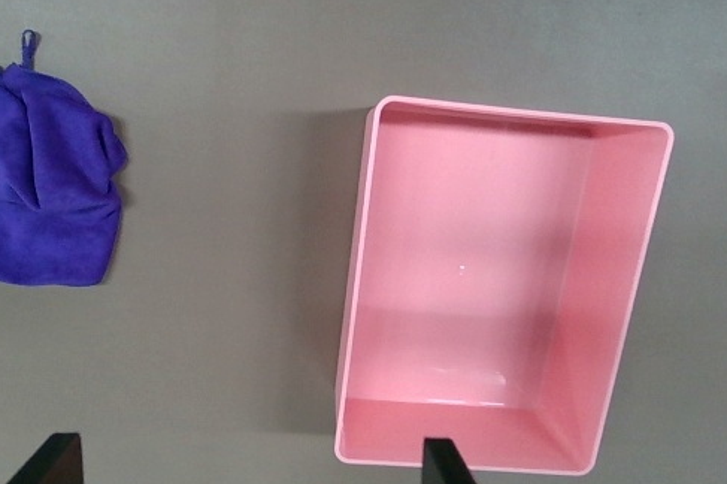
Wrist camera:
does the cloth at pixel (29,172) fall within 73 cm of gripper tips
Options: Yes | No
Yes
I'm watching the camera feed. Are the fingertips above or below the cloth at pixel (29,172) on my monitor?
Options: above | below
below
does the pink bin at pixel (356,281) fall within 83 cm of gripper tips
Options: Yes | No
Yes
